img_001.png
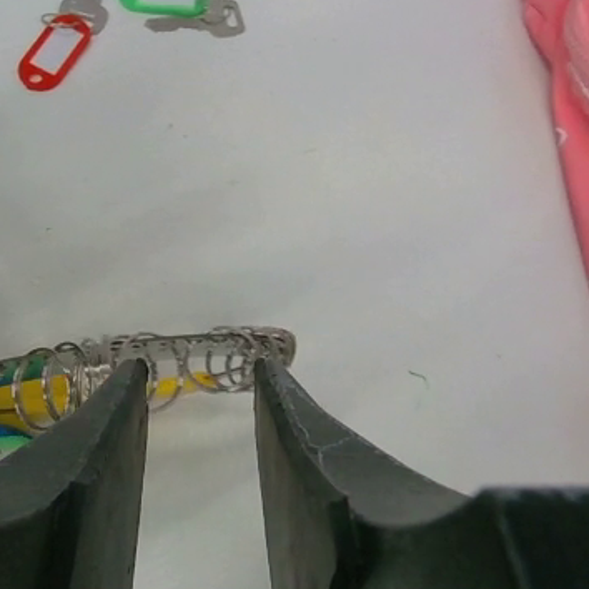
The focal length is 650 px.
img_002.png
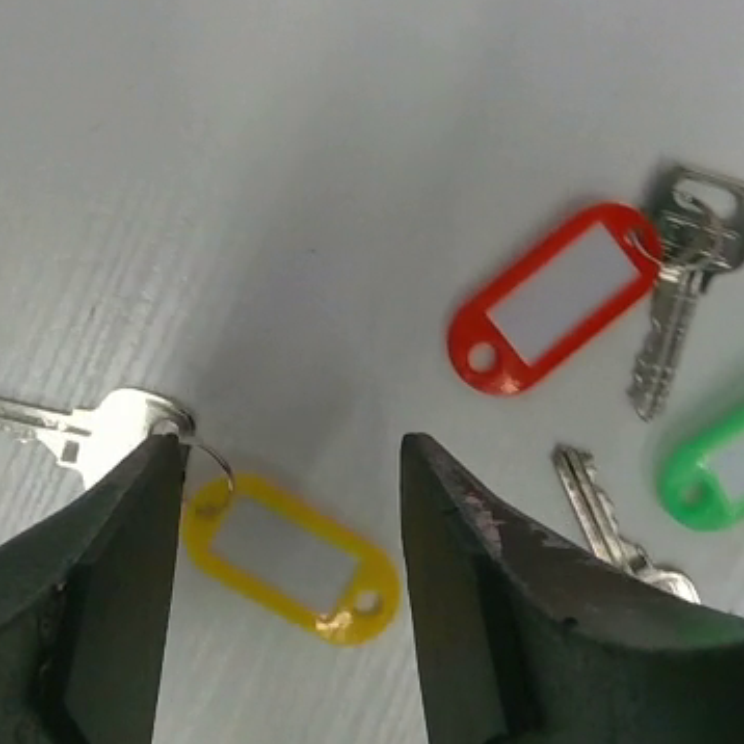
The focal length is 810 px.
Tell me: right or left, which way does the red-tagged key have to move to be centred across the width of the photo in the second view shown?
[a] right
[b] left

b

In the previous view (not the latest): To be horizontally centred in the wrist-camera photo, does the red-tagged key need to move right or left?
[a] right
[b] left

a

